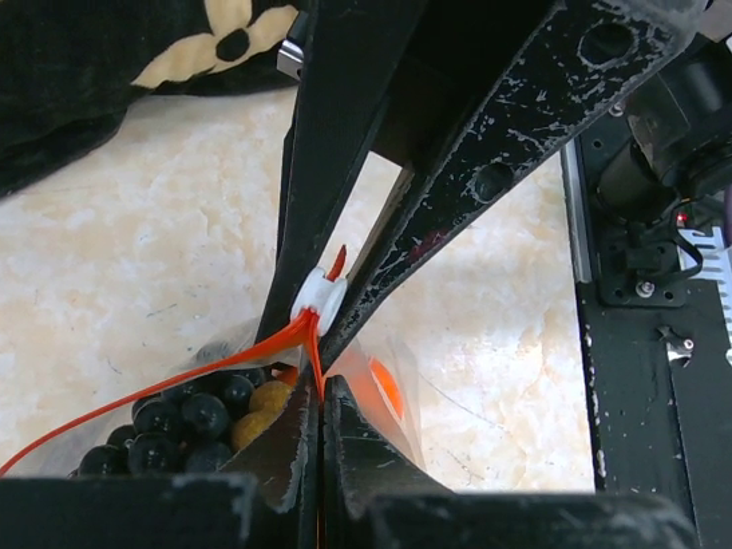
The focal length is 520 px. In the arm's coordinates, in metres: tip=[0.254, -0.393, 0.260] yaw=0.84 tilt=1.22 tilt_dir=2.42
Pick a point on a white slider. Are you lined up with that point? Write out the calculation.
White slider: pixel (321, 295)
Where the gripper would land if lowered straight down: (338, 463)
Offset right in the image ≈ 0.000 m
Offset up in the image ≈ 0.018 m
Image right, in the arm's axes = (cos(yaw), sin(yaw)) = (cos(0.84), sin(0.84)) = (0.667, 0.745)
Image up, in the arm's axes = (-sin(yaw), cos(yaw)) = (-0.745, 0.667)
Move = offset right × image right + offset up × image up = 0.000 × (0.667, 0.745) + 0.018 × (-0.745, 0.667) = (-0.013, 0.012) m
Target = tip + move = (0.254, -0.393) + (-0.013, 0.012) = (0.241, -0.381) m
Length of the move = √((-0.013)² + 0.012²) = 0.018 m
Lined up (within 0.02 m)? 0.018 < 0.02, so yes
